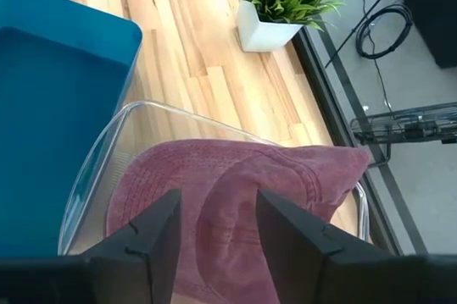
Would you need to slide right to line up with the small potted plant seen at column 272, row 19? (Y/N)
Y
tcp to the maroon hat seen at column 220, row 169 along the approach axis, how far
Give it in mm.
Still 111 millimeters.
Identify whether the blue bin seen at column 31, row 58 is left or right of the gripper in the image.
Hmm, left.
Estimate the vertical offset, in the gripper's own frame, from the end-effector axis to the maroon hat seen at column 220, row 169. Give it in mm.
The up/down offset of the maroon hat seen at column 220, row 169 from the tool axis, in the gripper's own frame, is 37 millimeters down.
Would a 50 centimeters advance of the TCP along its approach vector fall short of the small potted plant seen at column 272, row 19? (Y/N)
N
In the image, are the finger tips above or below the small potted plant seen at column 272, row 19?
In the image, the finger tips are below the small potted plant seen at column 272, row 19.
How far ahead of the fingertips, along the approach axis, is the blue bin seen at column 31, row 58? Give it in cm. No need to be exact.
It's 25 centimeters.
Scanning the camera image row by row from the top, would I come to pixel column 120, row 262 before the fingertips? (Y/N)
N.
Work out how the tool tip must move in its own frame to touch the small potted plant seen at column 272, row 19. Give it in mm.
You'd move 85 millimeters right, 93 millimeters up and 286 millimeters forward.
